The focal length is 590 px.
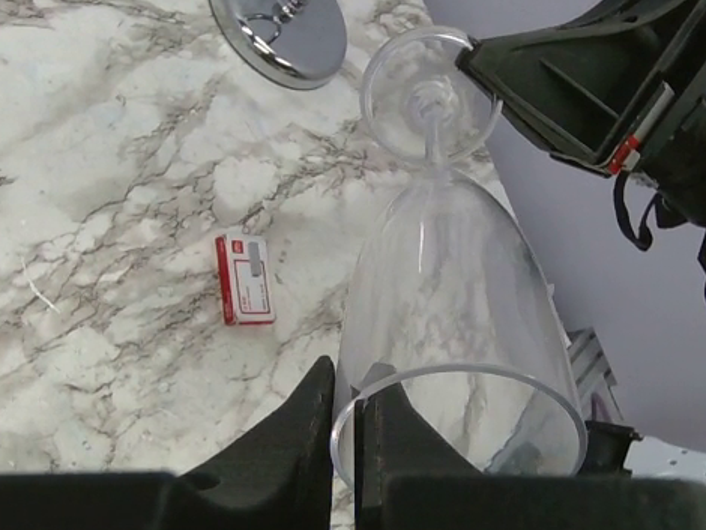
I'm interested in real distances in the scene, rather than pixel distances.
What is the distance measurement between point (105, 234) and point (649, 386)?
0.710 m

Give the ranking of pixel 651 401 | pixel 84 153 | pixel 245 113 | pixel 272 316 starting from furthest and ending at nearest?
pixel 651 401, pixel 245 113, pixel 272 316, pixel 84 153

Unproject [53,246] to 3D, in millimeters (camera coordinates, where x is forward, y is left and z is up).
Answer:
(383, 191, 11)

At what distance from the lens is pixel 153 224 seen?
0.434m

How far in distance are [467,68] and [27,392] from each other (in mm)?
305

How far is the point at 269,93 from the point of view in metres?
0.543

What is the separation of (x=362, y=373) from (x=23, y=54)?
39.3cm

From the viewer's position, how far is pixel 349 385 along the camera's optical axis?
0.391ft

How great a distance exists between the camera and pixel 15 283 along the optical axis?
1.191 feet

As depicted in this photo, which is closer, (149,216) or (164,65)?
(149,216)

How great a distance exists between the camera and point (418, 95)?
0.914ft

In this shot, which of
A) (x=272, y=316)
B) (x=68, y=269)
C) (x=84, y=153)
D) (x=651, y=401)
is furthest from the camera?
(x=651, y=401)

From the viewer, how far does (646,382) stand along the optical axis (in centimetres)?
78.2

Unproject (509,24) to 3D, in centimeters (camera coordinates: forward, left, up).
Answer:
(74.2, -19.7, 30.0)

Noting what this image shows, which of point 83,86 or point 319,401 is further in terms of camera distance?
point 83,86

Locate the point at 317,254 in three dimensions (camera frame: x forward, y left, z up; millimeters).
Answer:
(528, 31, 9)

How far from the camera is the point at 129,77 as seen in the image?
45.4 centimetres

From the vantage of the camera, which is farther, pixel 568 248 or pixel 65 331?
pixel 568 248

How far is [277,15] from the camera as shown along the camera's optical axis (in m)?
0.550

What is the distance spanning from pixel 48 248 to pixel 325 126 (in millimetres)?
287

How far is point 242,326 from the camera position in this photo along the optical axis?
1.504 feet

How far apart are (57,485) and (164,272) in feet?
1.352

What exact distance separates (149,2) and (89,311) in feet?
0.848
